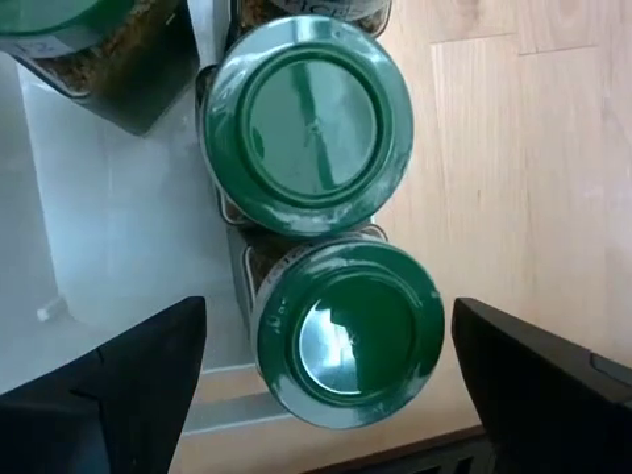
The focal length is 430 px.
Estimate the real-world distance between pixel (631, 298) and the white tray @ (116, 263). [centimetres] 27.8 centimeters
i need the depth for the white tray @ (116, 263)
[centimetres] 18.5 centimeters
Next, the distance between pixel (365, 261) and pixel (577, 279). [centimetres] 20.7 centimeters
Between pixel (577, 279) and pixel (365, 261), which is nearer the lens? Pixel (365, 261)
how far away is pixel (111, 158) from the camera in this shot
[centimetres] 17.9 centimeters
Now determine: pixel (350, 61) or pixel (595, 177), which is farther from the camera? Pixel (595, 177)
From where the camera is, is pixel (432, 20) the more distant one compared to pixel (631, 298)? No
